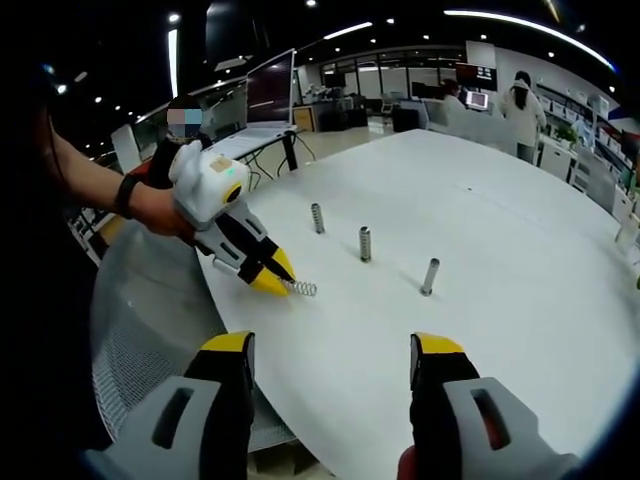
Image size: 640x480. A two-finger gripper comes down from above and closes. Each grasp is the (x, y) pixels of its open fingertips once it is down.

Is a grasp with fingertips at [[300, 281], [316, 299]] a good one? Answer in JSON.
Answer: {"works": true}

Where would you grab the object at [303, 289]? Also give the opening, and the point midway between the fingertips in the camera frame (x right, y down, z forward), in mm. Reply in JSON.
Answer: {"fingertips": [[287, 284], [328, 299]], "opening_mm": 67, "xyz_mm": [-28, 64, 282]}

